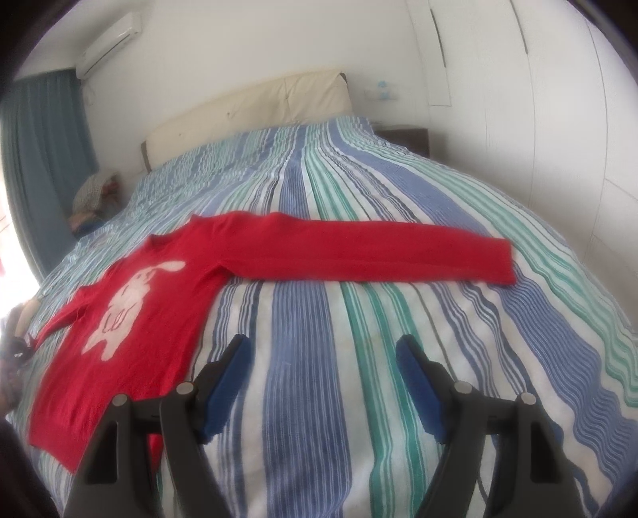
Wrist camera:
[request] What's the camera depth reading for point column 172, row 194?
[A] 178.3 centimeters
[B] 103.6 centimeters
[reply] [B] 103.6 centimeters
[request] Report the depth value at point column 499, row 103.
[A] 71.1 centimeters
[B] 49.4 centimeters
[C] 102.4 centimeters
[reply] [A] 71.1 centimeters
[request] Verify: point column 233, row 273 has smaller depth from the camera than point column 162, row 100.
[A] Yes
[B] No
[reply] [A] Yes
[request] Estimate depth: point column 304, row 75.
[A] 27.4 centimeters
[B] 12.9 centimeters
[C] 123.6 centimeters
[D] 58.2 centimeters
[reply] [C] 123.6 centimeters
